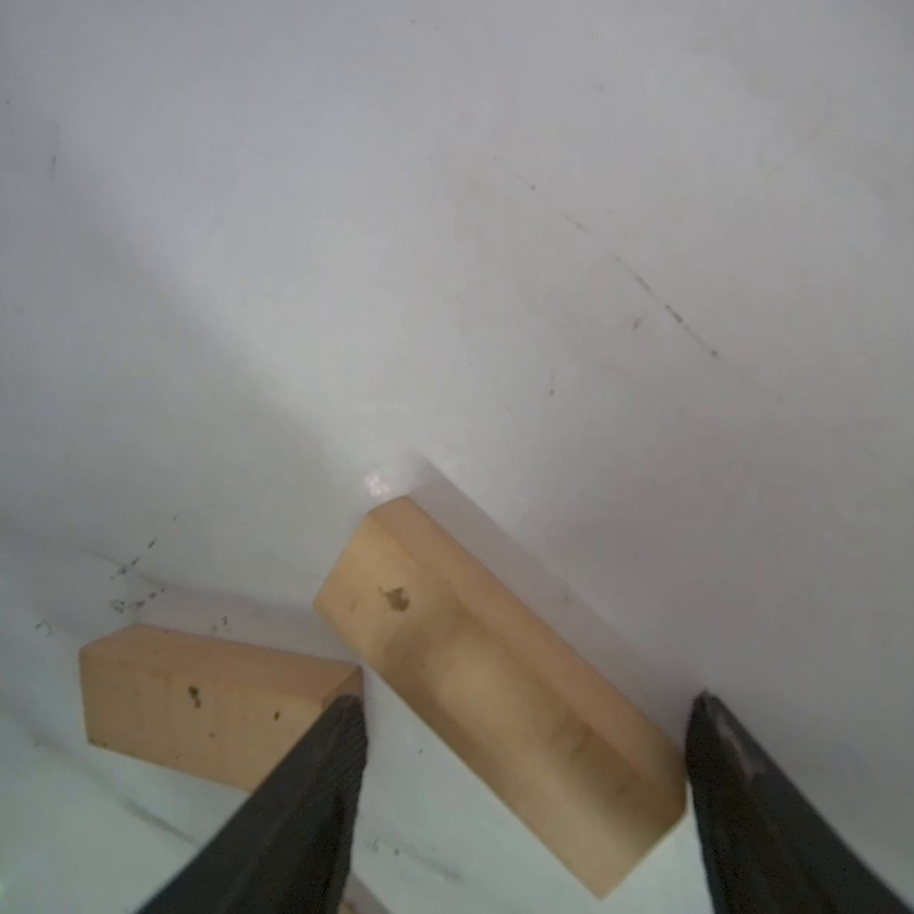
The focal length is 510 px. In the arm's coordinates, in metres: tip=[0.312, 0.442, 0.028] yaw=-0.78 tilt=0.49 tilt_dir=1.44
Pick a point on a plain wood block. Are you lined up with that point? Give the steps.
Plain wood block: at (496, 688)
Where the gripper would land: (518, 723)
Gap right in the image ≈ -0.004 m
Gap up in the image ≈ 0.006 m
Image right, in the arm's axes = (cos(yaw), sin(yaw)) = (cos(-0.78), sin(-0.78)) = (0.711, -0.703)
Image up, in the arm's axes = (-sin(yaw), cos(yaw)) = (0.703, 0.711)
Move = gap right · image right + gap up · image up = -0.004 · (0.711, -0.703) + 0.006 · (0.703, 0.711) = (0.001, 0.007) m
Goal = tip + move = (0.312, 0.442) + (0.001, 0.007) = (0.313, 0.449) m
Length of the move = √(0.001² + 0.007²) = 0.007 m
Lined up (within 0.02 m)? 0.007 < 0.02, so yes
